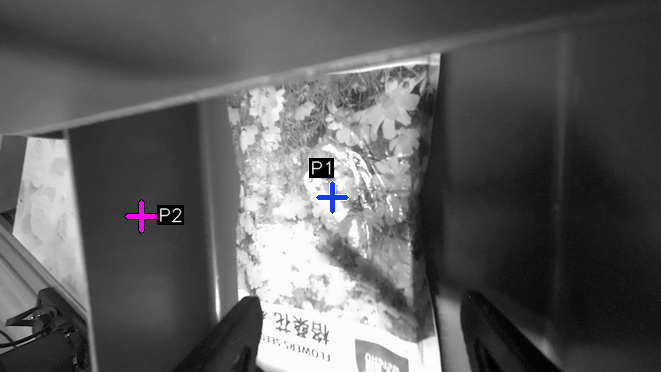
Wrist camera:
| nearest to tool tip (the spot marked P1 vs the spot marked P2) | The spot marked P1 |
